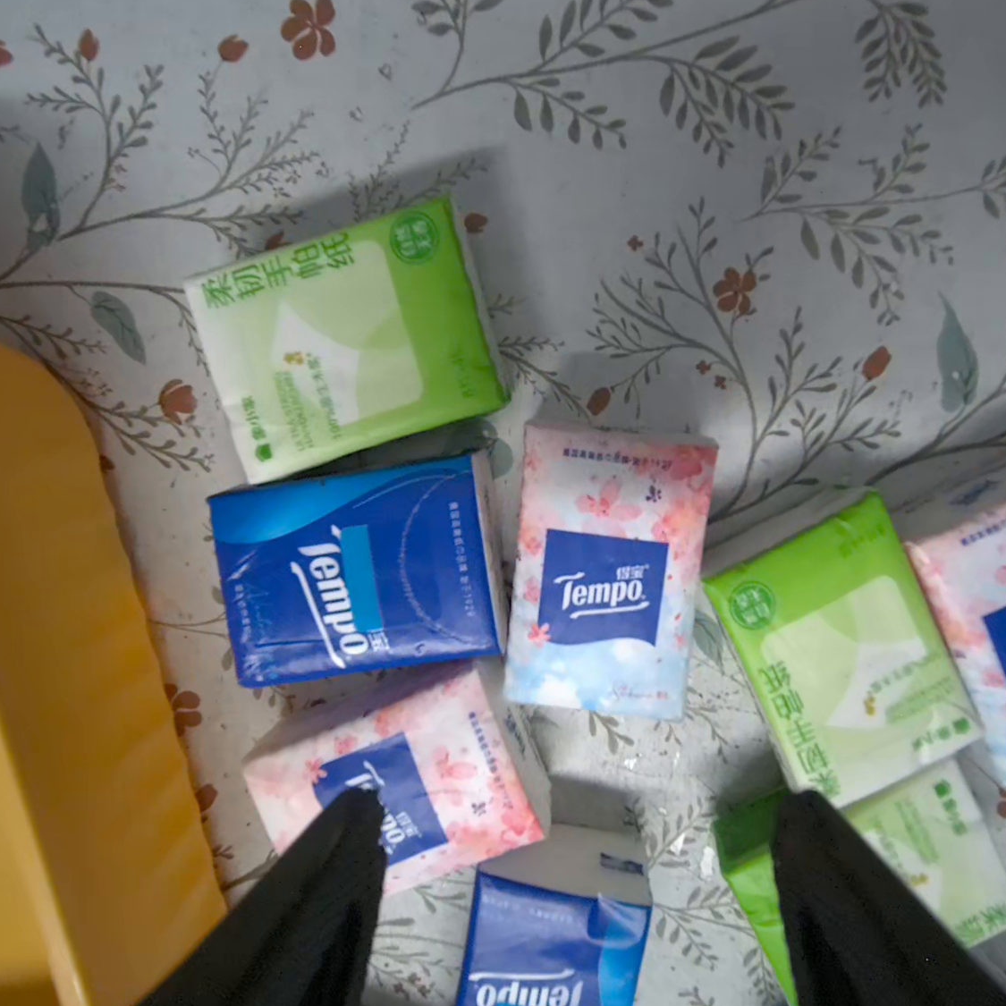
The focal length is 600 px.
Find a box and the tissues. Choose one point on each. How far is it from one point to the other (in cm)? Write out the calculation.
Box: at (31, 556), depth ≈ 14.6 cm
Tissues: at (604, 574), depth ≈ 16.6 cm
Gap across the image ≈ 13.9 cm
Depth gap = 16.6 − 14.6 = 2.0 cm
Total distance = √(gap across the image² + depth gap²) = √(13.9² + 2.0²) = 14.0 cm
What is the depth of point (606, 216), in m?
0.18
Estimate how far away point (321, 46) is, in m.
0.18
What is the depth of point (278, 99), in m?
0.18
